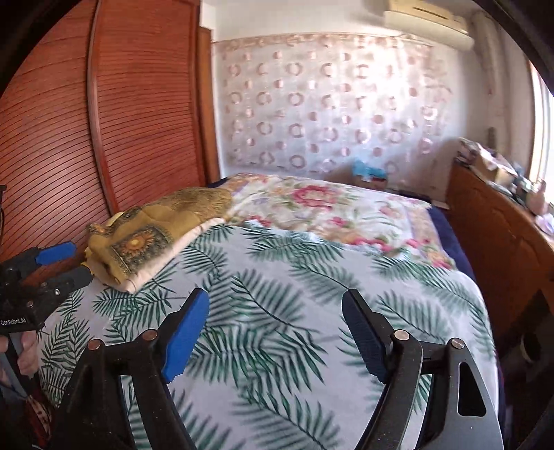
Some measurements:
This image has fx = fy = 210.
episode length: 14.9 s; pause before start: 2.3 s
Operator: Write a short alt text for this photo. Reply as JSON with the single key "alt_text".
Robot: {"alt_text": "A bedroom seen past black gripper fingers, with a leaf-patterned bed, a wooden wardrobe and a curtained window."}
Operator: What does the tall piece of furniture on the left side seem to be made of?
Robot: It seems to be made of reddish-brown wood.
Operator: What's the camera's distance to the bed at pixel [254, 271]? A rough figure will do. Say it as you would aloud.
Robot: thirty-two centimetres
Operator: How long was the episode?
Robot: 14.9 s
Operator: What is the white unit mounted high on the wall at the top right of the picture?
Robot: It looks like an air conditioner.
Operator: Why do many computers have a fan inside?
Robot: The fan moves air over the parts to keep them from overheating.
